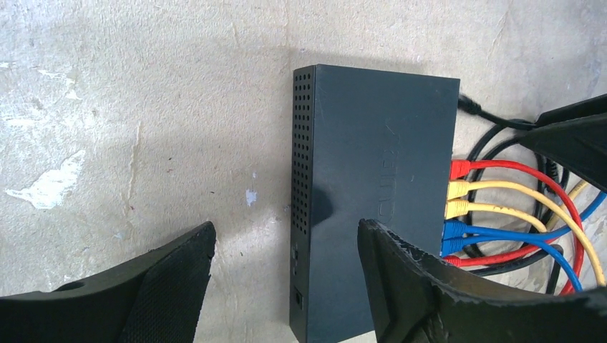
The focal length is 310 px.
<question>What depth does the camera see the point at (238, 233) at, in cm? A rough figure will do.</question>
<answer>I'd say 17 centimetres.</answer>
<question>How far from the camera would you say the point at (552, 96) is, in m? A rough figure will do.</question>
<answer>Its depth is about 0.27 metres.</answer>
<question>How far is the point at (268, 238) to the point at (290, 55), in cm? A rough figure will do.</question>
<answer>Straight line: 10 centimetres.</answer>
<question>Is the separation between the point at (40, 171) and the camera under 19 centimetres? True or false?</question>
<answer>true</answer>
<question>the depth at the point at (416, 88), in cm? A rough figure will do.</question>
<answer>Approximately 17 centimetres.</answer>
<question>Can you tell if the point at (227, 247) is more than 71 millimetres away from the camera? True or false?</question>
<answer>true</answer>
